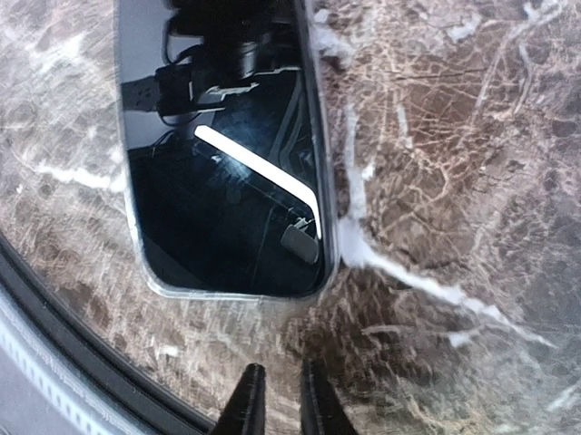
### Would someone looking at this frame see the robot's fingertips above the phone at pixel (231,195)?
no

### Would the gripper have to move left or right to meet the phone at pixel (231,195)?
left

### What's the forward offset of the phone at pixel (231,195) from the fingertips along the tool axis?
36 mm

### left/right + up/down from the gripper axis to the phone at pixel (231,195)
18 mm left / 49 mm up

